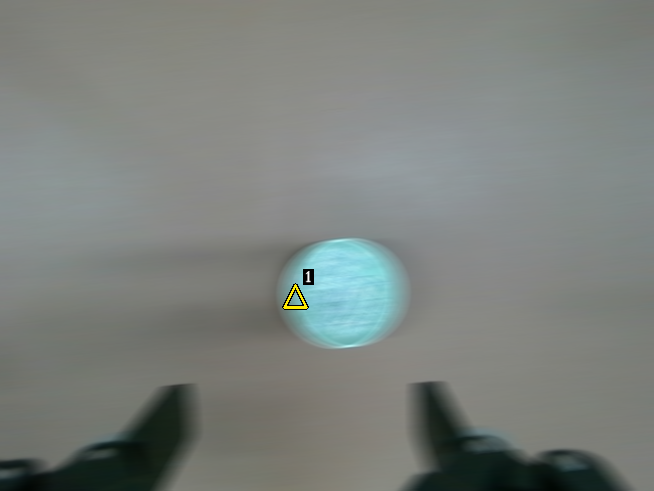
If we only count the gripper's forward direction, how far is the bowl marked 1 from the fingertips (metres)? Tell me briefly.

About 0.337 m, forward only.

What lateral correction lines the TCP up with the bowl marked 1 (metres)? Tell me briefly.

0.029 m left, roughly.

